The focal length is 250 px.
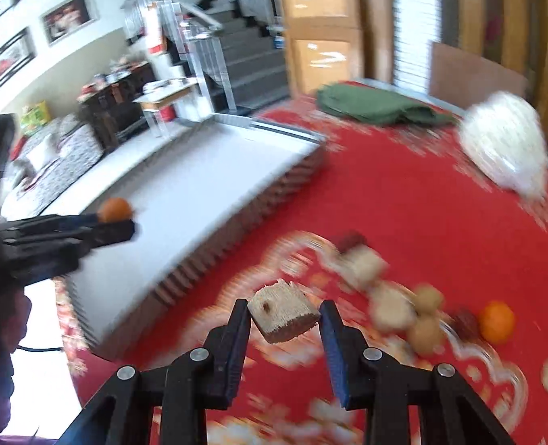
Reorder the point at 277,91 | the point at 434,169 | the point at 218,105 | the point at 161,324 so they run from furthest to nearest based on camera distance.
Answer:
the point at 277,91 > the point at 218,105 > the point at 434,169 > the point at 161,324

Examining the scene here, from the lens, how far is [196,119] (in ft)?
7.99

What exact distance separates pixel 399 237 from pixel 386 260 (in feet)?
0.10

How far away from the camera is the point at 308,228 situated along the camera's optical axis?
23.7cm

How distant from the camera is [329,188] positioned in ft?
0.89

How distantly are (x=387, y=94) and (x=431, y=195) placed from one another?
0.780 feet

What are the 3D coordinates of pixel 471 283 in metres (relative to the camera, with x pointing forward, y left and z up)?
(0.166, -0.177, -0.050)

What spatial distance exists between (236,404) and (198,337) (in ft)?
0.21

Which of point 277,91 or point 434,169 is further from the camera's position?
point 277,91

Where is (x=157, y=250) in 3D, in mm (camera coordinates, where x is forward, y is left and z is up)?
(247, 127, -28)

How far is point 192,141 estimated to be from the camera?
0.39m

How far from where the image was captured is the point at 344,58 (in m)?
0.86

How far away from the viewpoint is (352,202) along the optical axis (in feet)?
0.83

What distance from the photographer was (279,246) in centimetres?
22.9

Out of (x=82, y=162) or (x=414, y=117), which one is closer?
(x=414, y=117)

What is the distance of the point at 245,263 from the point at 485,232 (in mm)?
256

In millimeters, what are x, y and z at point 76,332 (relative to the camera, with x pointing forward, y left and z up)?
(190, 222, -115)

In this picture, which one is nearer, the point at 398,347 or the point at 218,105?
the point at 398,347

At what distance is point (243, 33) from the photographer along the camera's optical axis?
7.884ft

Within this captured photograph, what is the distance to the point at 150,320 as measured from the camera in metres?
0.18

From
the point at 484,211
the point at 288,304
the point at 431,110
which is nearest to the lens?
the point at 288,304

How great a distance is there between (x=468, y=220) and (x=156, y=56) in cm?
317.2

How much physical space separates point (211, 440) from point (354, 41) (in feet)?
3.79
